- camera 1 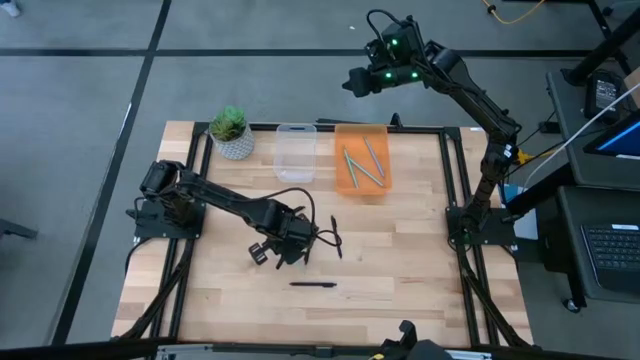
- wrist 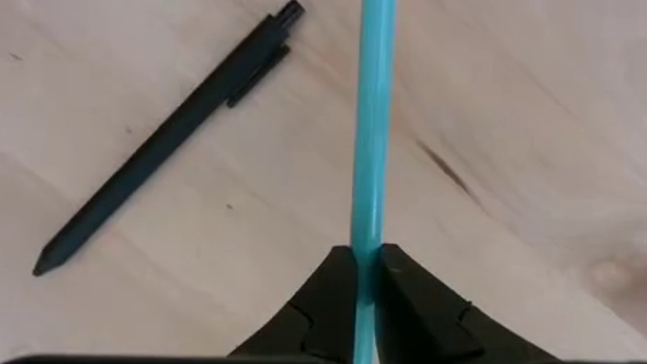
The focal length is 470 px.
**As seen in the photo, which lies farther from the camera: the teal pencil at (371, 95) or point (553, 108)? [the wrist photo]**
point (553, 108)

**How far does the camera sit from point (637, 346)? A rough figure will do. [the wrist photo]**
roughly 18 cm

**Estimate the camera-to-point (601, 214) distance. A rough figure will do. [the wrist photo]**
roughly 17 cm

